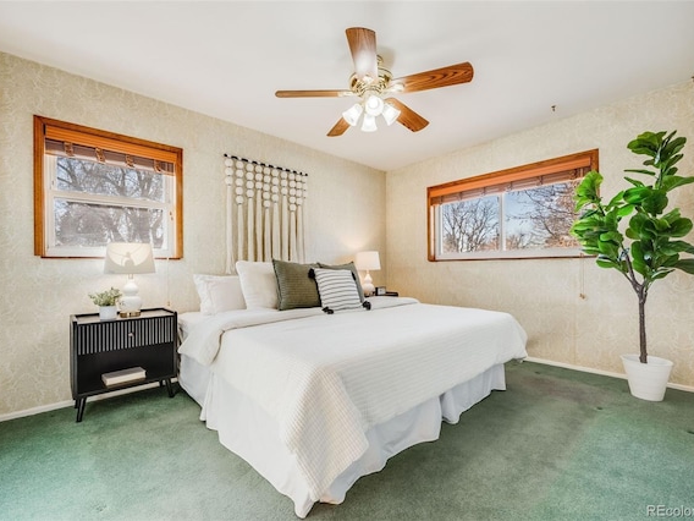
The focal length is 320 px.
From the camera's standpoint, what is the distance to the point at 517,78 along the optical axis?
2.56 meters

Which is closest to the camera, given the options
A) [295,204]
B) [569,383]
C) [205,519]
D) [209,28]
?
[205,519]

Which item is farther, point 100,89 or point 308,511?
point 100,89

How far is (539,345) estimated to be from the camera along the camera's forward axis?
11.4ft

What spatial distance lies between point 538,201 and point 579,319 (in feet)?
4.25

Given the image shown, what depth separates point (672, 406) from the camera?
7.80ft

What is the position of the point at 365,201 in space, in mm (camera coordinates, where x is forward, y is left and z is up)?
(4655, -259, 851)

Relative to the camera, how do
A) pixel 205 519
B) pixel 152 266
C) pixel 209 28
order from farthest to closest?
pixel 152 266, pixel 209 28, pixel 205 519

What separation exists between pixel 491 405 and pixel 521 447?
543 mm

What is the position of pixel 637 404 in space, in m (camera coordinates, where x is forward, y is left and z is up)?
(2.41, -2.09, -1.04)

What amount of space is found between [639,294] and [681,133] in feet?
4.48

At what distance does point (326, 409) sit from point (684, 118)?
11.7ft

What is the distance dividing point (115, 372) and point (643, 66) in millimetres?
4451

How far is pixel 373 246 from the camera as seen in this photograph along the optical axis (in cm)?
477

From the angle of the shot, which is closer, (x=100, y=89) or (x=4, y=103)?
(x=4, y=103)

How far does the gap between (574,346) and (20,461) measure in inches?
167

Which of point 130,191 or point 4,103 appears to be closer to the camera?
point 4,103

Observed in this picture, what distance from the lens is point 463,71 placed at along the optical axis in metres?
1.91

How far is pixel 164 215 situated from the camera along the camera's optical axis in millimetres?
2851

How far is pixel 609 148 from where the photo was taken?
3.05 meters

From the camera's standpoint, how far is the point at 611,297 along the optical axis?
120 inches

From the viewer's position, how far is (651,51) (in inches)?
90.5

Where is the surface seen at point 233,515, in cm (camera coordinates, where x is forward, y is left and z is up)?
(130, 46, -104)
